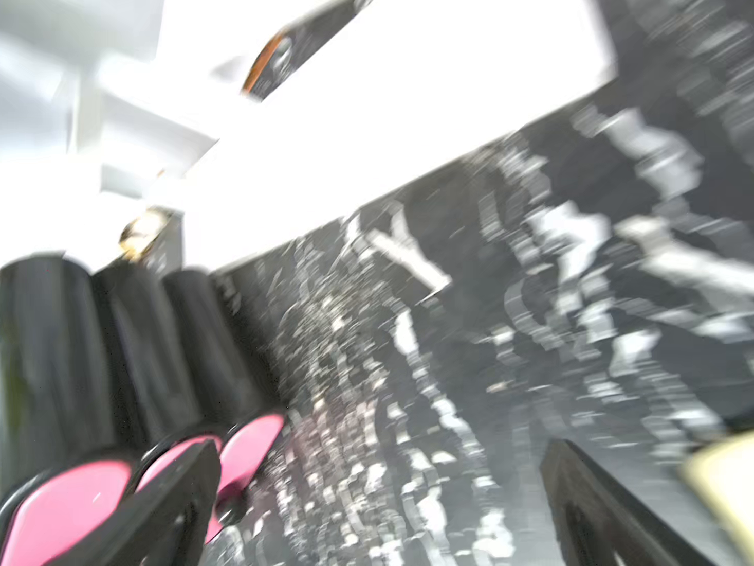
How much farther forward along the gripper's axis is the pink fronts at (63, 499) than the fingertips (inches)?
It's 2.2 inches.
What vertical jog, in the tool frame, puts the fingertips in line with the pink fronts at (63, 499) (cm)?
Move the gripper 11.6 centimetres down.
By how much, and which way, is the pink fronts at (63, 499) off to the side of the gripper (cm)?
For the pink fronts at (63, 499): 18.5 centimetres left.
